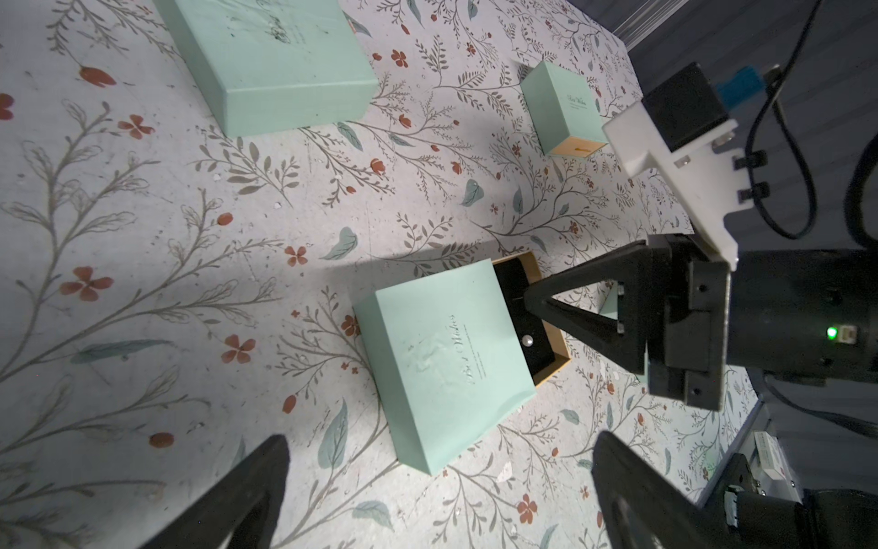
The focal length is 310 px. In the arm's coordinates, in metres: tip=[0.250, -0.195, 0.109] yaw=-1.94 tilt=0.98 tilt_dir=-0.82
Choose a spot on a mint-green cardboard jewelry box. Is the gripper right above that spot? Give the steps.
Mint-green cardboard jewelry box: at (443, 347)
Spot straight below the gripper: (343, 429)
Error right in the picture ≈ 0.041 m
Error up in the picture ≈ 0.039 m
Picture right, in the arm's axes = (cos(yaw), sin(yaw)) = (cos(-1.94), sin(-1.94)) = (-0.361, -0.933)
Picture up, in the arm's axes = (-sin(yaw), cos(yaw)) = (0.933, -0.361)
Move = error right × picture right + error up × picture up = 0.041 × (-0.361, -0.933) + 0.039 × (0.933, -0.361) = (0.022, -0.052) m
Target = tip + move = (0.250, -0.195) + (0.022, -0.052) = (0.272, -0.247) m
Distance to move = √(0.022² + (-0.052)²) = 0.056 m
Lined up (within 0.02 m)? 0.056 ≥ 0.02, so no
